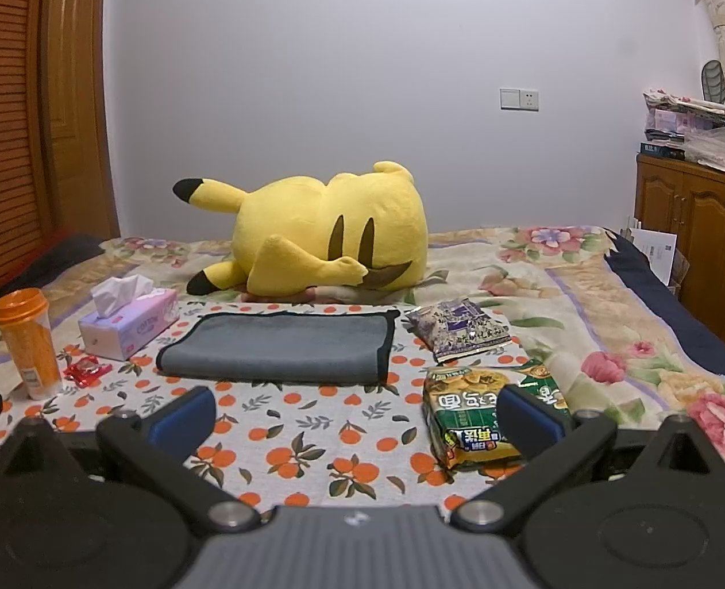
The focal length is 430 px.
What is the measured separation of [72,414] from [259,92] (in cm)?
166.2

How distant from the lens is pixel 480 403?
38.6cm

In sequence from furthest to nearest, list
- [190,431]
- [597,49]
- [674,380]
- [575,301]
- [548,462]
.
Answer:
[597,49]
[575,301]
[674,380]
[190,431]
[548,462]

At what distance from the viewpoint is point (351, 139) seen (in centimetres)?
175.2

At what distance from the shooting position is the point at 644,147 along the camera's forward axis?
153.4 centimetres

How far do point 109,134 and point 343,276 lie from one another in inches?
73.30

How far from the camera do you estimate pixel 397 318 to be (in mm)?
671

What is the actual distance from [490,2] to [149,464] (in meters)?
1.99

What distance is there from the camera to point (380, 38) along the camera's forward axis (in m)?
1.58

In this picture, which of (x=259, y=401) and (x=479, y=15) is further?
(x=479, y=15)

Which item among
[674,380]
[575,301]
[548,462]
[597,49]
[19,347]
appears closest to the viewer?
[548,462]

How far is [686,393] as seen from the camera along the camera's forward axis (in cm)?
43.6

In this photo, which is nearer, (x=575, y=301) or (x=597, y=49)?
(x=575, y=301)

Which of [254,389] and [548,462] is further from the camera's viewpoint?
[254,389]

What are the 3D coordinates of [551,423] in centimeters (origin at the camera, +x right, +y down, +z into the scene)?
(4.6, 3.1, 9.2)

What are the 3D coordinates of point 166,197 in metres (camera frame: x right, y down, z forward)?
(-0.979, -0.480, 1.930)

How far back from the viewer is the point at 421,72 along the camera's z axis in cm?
161.3

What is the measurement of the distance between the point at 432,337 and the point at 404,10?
1.59 metres

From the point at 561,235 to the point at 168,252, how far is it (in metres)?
1.06

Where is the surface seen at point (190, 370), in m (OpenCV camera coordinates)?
(-0.220, 0.098, 0.509)

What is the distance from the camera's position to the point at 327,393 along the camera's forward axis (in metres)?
0.48

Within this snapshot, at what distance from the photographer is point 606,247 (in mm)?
946

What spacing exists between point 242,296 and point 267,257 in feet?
0.46
